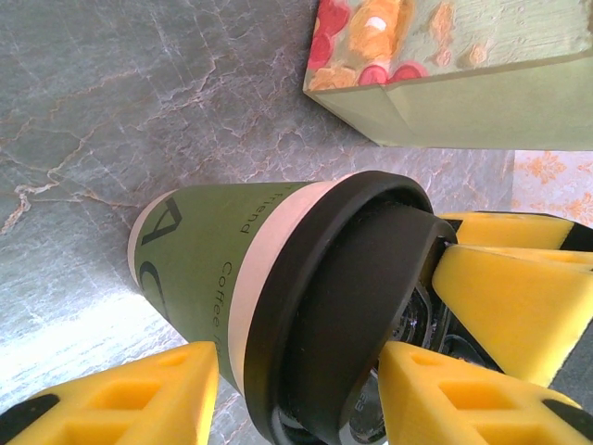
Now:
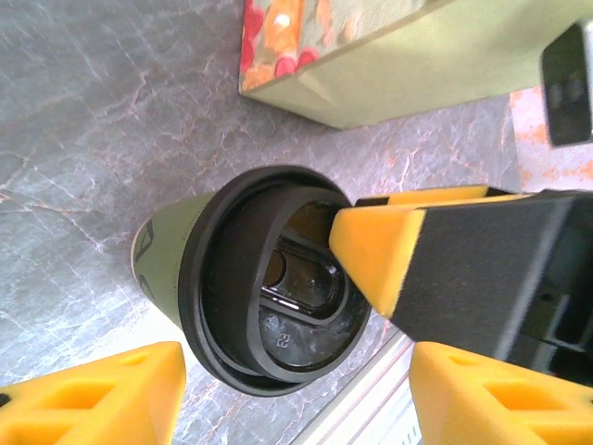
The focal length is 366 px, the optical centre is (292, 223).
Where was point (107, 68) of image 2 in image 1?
[180, 46]
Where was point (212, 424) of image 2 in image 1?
[225, 438]
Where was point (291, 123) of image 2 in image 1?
[341, 131]
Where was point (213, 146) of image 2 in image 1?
[269, 146]
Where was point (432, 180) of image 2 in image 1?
[445, 201]
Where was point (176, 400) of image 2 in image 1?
on the gripper
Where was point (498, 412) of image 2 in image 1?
on the gripper
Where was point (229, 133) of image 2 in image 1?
[285, 134]
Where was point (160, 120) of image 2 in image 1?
[223, 112]
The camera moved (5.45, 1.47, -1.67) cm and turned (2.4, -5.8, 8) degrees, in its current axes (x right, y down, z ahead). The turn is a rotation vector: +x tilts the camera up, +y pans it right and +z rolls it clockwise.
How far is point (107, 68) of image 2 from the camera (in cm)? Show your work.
Same point in image 1: (180, 46)
Lens distortion: small
Corrected for the turn = (180, 46) rotated by (-2.4, 5.8, -8) degrees = (200, 83)
Shift in x = 200 - 107 = 93 px
Pixels from centre = 200 - 292 = -92 px
Depth = (focal length · move right - pixels from centre · move ahead) / shift = (366 · 5.45 - (-92) · (-1.67)) / 93 = (1994.7 - 153.64) / 93 = 1841.06 / 93 = 19.8 cm
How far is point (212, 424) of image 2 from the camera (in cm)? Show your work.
Same point in image 1: (225, 438)
Lens distortion: small
Corrected for the turn = (225, 438) rotated by (-2.4, 5.8, -8) degrees = (293, 462)
Shift in x = 293 - 212 = 81 px
Pixels from centre = 293 - 292 = 1 px
Depth = (focal length · move right - pixels from centre · move ahead) / shift = (366 · 5.45 - 1 · (-1.67)) / 81 = (1994.7 - (-1.67)) / 81 = 1996.37 / 81 = 24.6 cm
